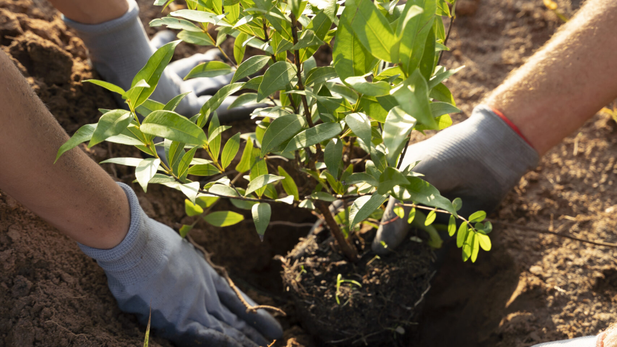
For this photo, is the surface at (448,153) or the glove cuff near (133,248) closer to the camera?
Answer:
glove cuff near (133,248)
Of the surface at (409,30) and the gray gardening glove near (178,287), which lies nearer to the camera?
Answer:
surface at (409,30)
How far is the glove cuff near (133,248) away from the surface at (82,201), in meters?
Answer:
0.078
